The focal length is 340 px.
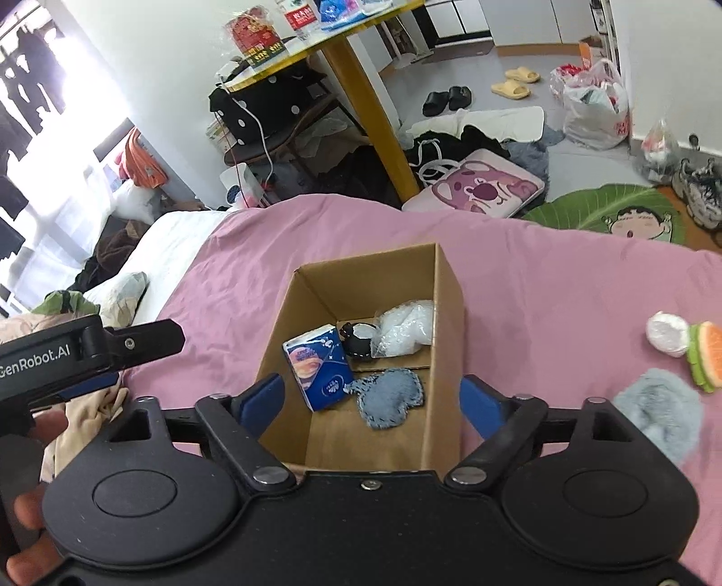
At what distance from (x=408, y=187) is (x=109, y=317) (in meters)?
0.945

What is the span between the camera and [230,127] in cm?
115.2

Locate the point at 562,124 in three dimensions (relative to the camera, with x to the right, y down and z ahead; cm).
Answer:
(79.4, -72.0, 109.2)

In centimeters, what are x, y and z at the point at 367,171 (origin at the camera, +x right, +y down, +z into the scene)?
(-1.4, -45.8, 116.8)

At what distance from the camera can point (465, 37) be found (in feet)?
6.914

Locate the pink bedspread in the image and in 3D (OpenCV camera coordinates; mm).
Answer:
(564, 280), at (194, -18, 298)

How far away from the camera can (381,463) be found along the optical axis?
27.2cm

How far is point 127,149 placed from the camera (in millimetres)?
1502

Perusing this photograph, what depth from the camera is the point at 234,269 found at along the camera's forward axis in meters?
0.579

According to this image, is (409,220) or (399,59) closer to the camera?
(409,220)

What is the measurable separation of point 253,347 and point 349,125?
128.7cm

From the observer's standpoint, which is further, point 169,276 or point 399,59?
point 399,59

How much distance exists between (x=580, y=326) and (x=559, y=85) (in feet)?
4.469

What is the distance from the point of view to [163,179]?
1.633 metres

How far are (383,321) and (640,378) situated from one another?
0.237 metres

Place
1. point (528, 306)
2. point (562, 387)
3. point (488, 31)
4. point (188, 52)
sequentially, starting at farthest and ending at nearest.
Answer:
point (488, 31), point (188, 52), point (528, 306), point (562, 387)

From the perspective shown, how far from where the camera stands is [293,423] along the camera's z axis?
0.297 m

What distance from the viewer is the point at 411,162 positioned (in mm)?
1123

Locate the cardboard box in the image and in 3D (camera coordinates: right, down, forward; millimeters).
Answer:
(447,316), at (59, 14, 256)
